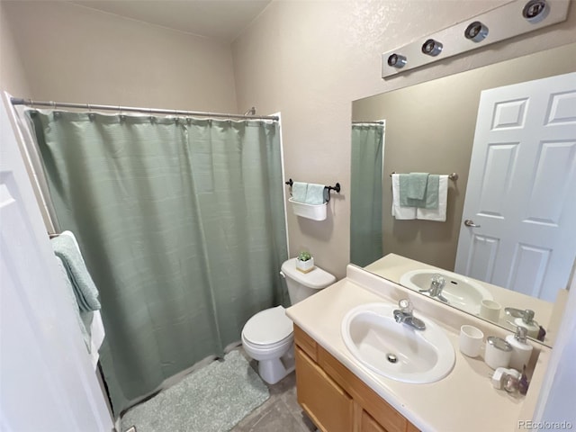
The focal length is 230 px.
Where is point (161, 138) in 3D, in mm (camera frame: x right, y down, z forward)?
(-761, -468, 1406)

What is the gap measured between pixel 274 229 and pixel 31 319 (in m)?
1.60

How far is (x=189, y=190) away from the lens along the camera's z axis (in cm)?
155

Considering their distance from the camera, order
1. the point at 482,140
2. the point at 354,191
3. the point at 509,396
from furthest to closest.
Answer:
the point at 354,191 → the point at 482,140 → the point at 509,396

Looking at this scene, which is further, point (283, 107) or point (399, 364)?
point (283, 107)

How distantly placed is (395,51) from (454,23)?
21 centimetres

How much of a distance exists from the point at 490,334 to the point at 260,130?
1.72 metres

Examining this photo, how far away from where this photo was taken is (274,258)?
81.1 inches

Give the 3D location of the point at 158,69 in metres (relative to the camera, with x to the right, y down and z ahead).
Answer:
(-0.96, -1.09, 1.75)

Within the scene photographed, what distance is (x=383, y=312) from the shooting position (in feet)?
3.72

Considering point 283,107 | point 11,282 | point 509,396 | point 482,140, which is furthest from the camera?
point 283,107

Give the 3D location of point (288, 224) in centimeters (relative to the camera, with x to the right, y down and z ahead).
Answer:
(0, 7, 197)

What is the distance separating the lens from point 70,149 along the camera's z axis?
3.86ft

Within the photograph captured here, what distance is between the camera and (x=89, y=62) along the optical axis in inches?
59.1

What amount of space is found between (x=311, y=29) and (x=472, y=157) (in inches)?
43.4

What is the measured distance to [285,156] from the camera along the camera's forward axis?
1.80 m

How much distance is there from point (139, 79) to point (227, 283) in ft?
5.35

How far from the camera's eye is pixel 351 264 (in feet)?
4.76

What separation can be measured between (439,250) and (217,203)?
1383mm

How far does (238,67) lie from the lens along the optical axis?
201 cm

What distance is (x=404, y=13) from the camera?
3.19 feet

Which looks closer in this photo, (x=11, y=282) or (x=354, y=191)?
(x=11, y=282)

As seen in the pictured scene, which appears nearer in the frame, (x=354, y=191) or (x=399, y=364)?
(x=399, y=364)
